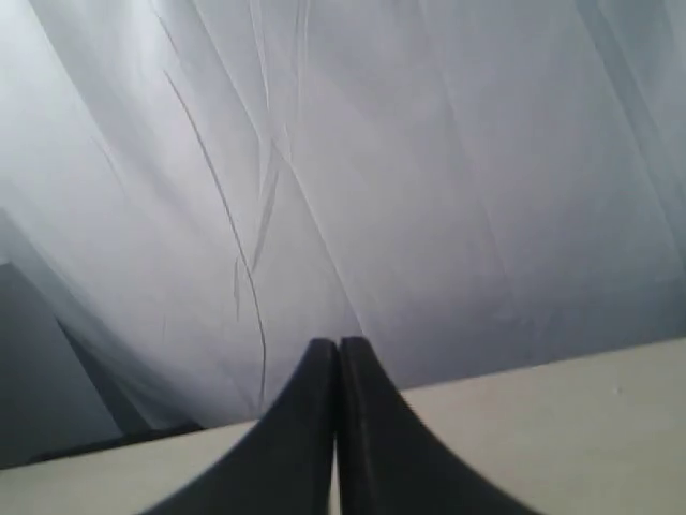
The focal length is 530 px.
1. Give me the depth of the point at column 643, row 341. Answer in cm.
~79.2 centimetres
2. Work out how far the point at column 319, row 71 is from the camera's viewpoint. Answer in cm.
~72.5 centimetres
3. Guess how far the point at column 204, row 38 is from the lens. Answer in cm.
~73.6 centimetres
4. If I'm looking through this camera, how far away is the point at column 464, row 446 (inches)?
~23.5 inches
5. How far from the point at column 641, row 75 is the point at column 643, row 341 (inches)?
~15.3 inches
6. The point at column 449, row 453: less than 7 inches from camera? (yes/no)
Yes
